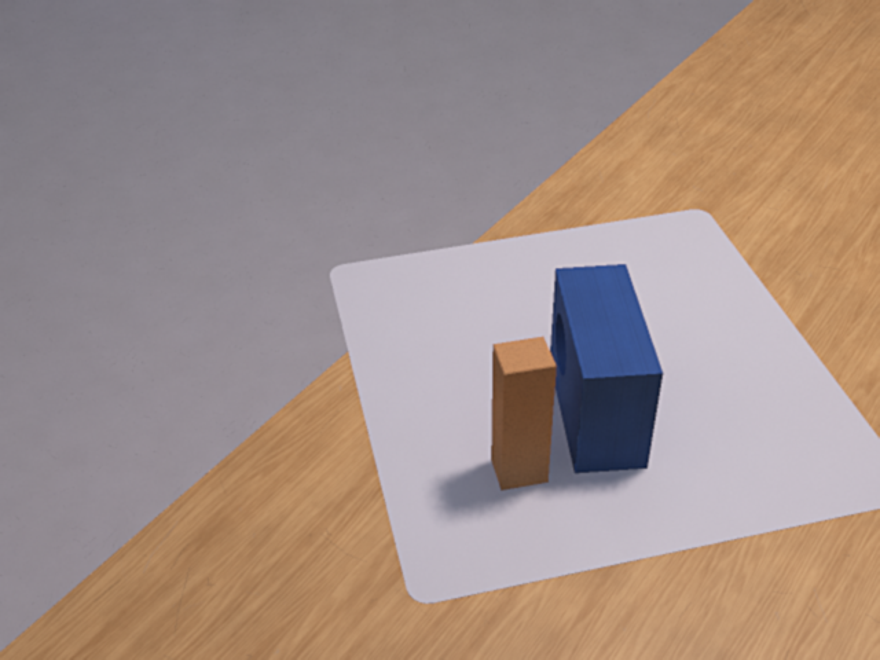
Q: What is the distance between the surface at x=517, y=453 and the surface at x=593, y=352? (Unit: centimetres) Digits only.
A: 8
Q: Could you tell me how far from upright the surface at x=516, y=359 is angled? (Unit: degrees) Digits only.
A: 90
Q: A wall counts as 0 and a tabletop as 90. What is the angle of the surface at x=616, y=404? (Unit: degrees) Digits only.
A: 0
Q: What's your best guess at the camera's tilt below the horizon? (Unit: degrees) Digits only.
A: 41
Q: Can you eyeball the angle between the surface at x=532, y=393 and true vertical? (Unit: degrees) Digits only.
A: 0
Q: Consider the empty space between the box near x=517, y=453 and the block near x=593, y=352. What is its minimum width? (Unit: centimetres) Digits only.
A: 2
